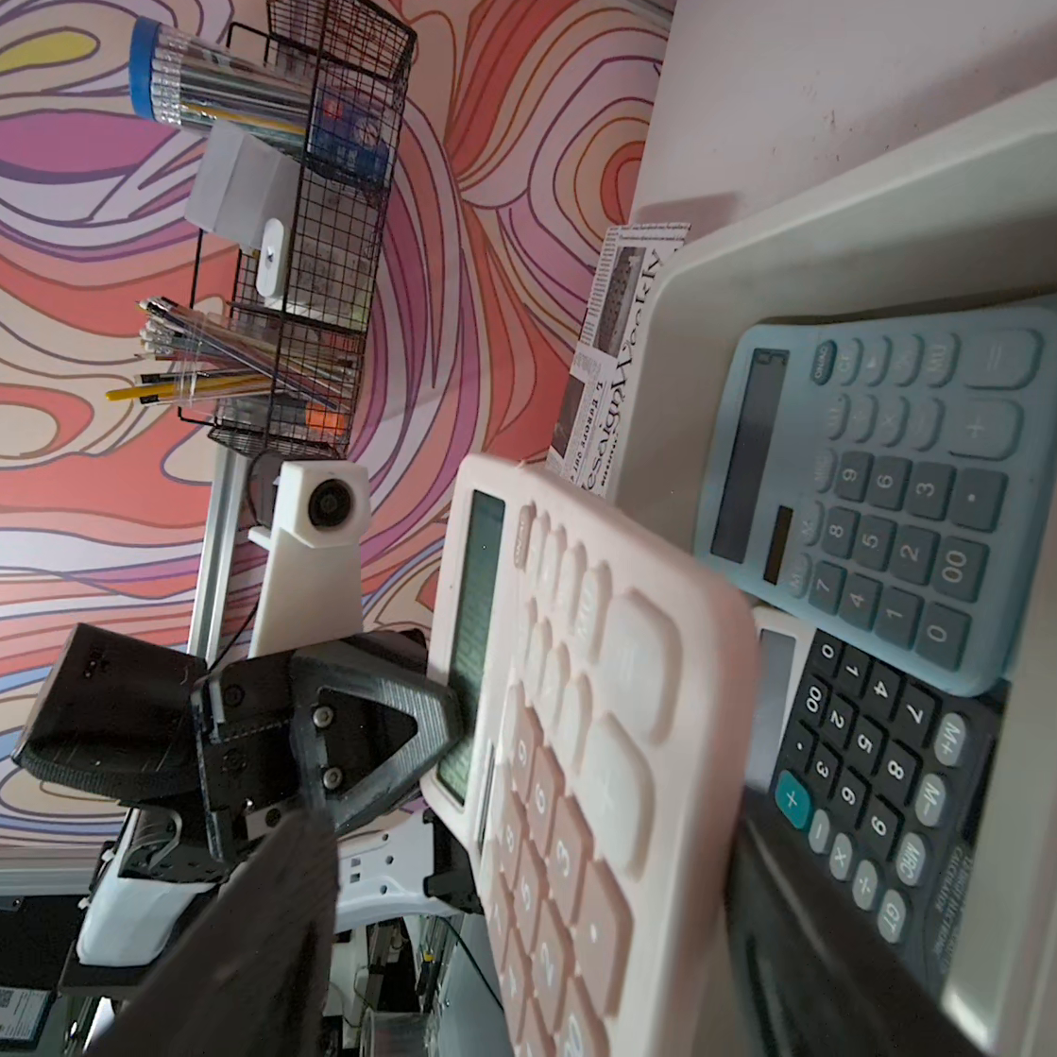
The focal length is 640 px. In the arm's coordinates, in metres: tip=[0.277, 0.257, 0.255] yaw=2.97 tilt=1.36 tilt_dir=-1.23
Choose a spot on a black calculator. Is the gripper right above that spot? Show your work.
Black calculator: at (884, 759)
Going straight down, the gripper lands at: (1002, 872)
Gap right in the picture ≈ -0.084 m
Gap up in the picture ≈ 0.039 m
Picture right, in the arm's axes = (cos(yaw), sin(yaw)) = (cos(2.97), sin(2.97)) = (-0.985, 0.171)
Picture up, in the arm's axes = (-sin(yaw), cos(yaw)) = (-0.171, -0.985)
Move = gap right × picture right + gap up × picture up = -0.084 × (-0.985, 0.171) + 0.039 × (-0.171, -0.985) = (0.076, -0.053) m
Target = tip + move = (0.277, 0.257) + (0.076, -0.053) = (0.353, 0.204) m
Length of the move = √(0.076² + (-0.053)²) = 0.093 m
Lined up (within 0.02 m)? 0.093 ≥ 0.02, so no
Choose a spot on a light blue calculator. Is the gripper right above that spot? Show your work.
Light blue calculator: at (890, 429)
Going straight down, the gripper lands at: (1002, 872)
Gap right in the picture ≈ -0.027 m
Gap up in the picture ≈ 0.139 m
Picture right, in the arm's axes = (cos(yaw), sin(yaw)) = (cos(2.97), sin(2.97)) = (-0.985, 0.171)
Picture up, in the arm's axes = (-sin(yaw), cos(yaw)) = (-0.171, -0.985)
Move = gap right × picture right + gap up × picture up = -0.027 × (-0.985, 0.171) + 0.139 × (-0.171, -0.985) = (0.003, -0.142) m
Target = tip + move = (0.277, 0.257) + (0.003, -0.142) = (0.280, 0.115) m
Length of the move = √(0.003² + (-0.142)²) = 0.142 m
Lined up (within 0.02 m)? 0.142 ≥ 0.02, so no
